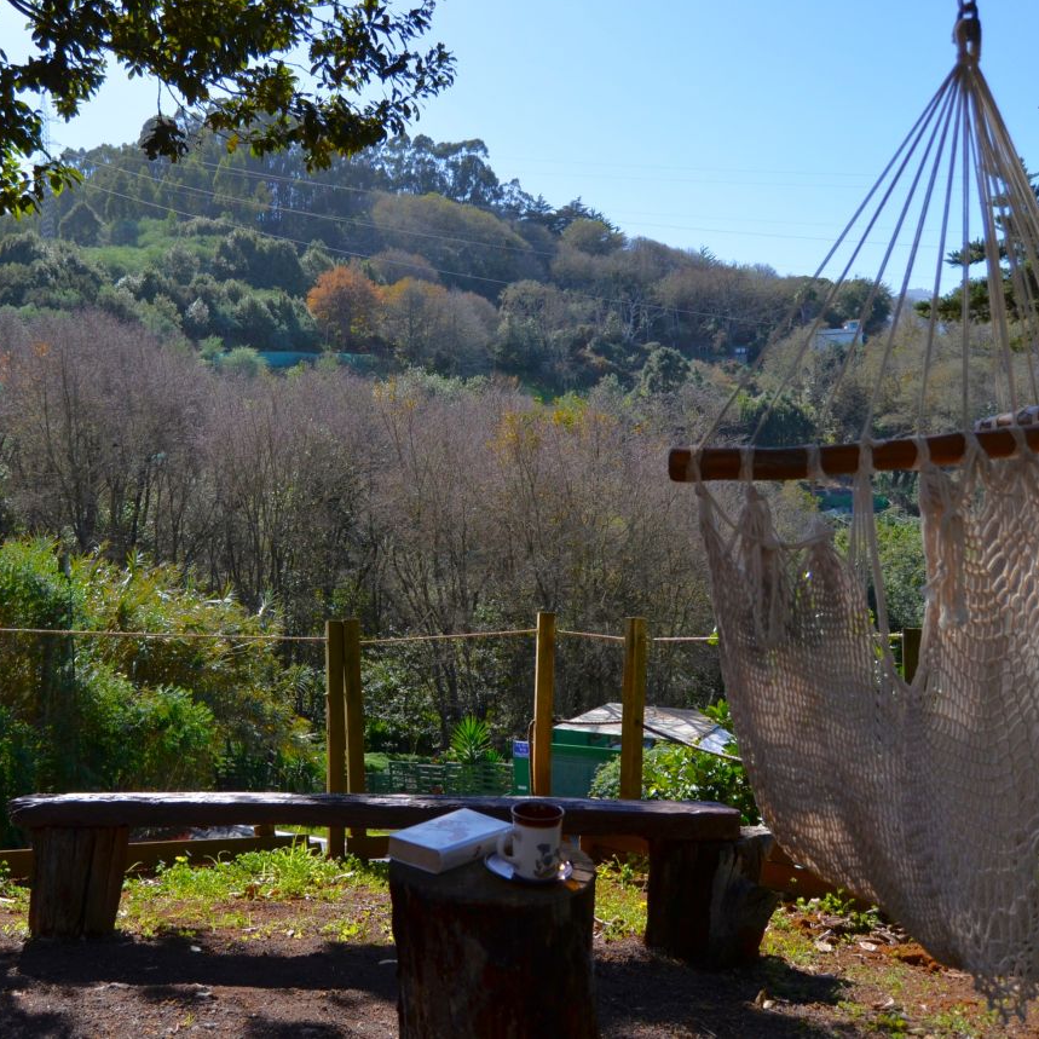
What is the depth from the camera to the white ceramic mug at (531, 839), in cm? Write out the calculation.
Edge pixels: (535, 798), (535, 880)
Real span parallel to the image plane ≈ 15.3 cm
Span in pixels = 880 - 798 = 82 px
Focal length ≈ 1170 px
Distance from the camera = focal length × real span / span in pixels = 1170 × 15.3 / 82 = 218.3 cm
